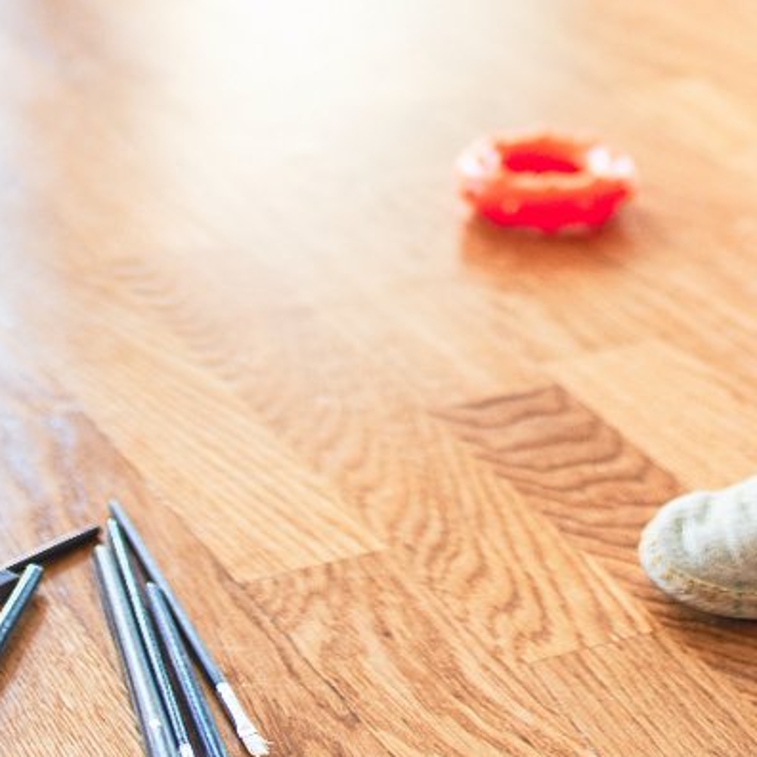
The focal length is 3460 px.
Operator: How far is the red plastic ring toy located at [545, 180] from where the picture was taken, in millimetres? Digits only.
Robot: 1608
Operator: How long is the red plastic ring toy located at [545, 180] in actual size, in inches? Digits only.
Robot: 3.2
